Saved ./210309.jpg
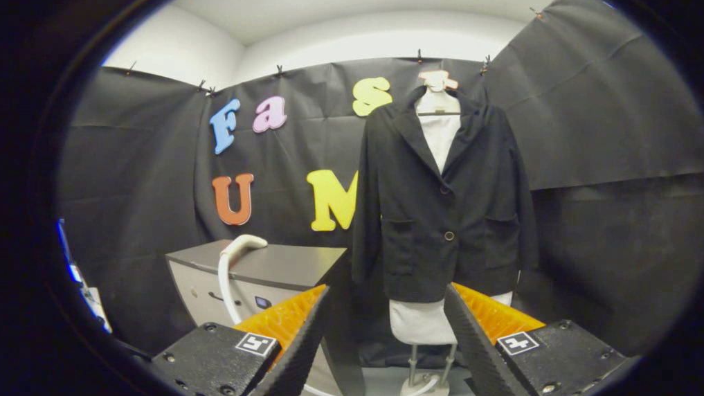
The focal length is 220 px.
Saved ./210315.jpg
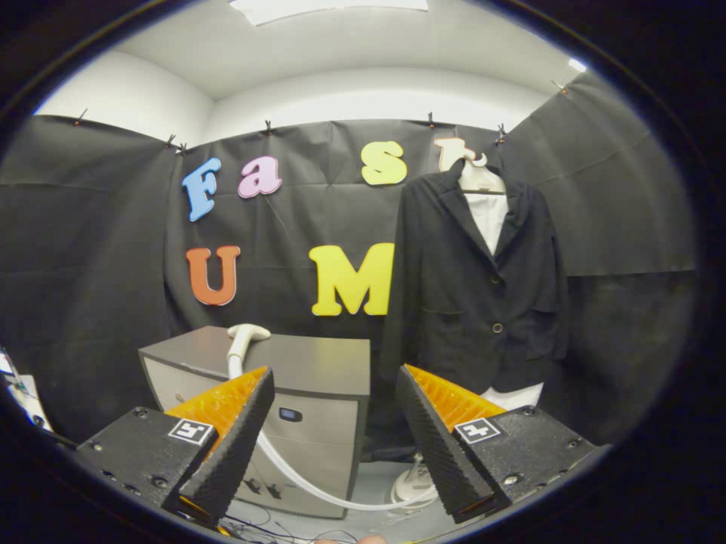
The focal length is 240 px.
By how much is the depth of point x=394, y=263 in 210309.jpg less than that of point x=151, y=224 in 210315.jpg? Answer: 25.7 centimeters.
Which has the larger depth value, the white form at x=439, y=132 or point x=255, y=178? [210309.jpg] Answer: Point x=255, y=178.
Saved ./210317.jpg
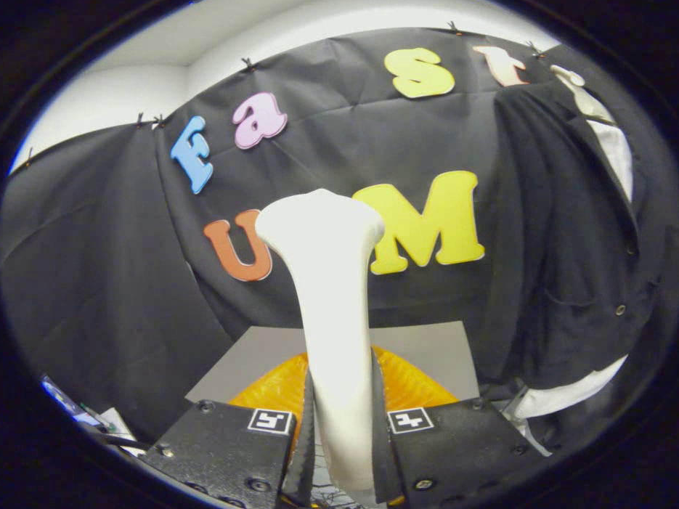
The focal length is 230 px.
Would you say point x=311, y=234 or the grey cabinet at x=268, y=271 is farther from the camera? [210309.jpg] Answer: Point x=311, y=234.
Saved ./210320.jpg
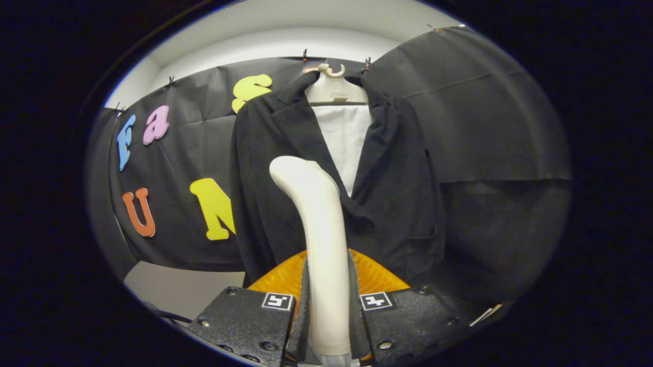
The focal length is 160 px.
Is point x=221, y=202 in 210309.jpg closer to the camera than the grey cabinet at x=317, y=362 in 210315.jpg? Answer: No.
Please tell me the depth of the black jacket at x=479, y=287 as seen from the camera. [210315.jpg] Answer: 47.3 centimeters.
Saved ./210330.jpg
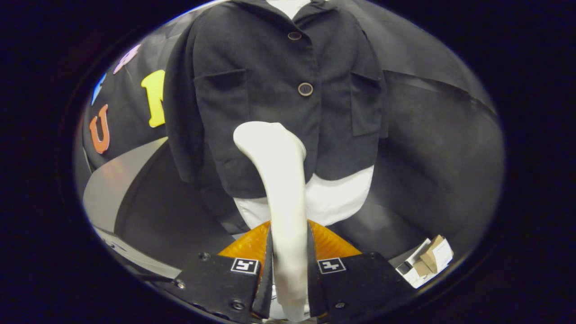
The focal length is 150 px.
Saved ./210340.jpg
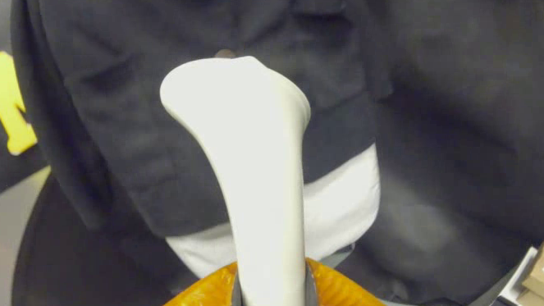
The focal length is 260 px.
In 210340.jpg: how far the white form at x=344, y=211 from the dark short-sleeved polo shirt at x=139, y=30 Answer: 35.2 centimeters.
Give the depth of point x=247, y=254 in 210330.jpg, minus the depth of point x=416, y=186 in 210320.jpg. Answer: -20.5 centimeters.
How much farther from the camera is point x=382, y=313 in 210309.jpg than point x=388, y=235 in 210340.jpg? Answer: 22.3 centimeters.
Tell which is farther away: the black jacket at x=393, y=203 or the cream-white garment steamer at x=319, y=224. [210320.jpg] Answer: The black jacket.
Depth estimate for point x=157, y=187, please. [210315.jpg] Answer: 75.3 centimeters.
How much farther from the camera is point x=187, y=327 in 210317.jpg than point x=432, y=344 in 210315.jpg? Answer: 30.2 centimeters.
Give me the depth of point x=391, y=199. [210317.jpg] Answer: 57.8 centimeters.
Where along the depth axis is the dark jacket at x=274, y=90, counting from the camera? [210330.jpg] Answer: 17.6 centimeters.
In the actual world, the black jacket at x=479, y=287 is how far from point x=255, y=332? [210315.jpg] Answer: 51.6 centimeters.
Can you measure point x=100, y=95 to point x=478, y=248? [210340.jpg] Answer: 88.0 centimeters.
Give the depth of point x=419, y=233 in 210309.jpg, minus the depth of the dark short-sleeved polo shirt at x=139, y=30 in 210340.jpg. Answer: 28.9 centimeters.
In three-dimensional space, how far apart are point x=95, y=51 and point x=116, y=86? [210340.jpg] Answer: 4.8 centimeters.
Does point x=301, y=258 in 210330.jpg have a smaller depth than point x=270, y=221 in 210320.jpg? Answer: Yes.
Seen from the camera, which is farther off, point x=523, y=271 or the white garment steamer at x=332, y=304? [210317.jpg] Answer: Point x=523, y=271.
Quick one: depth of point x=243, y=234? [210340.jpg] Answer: 11.8 centimeters.
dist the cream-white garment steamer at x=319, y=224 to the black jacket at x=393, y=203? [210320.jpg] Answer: 19.0 centimeters.
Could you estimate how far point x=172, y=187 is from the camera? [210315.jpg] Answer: 82.5 centimeters.
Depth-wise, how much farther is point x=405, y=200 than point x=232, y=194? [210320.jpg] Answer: 4.0 centimeters.
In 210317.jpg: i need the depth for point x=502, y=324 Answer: 58.7 centimeters.
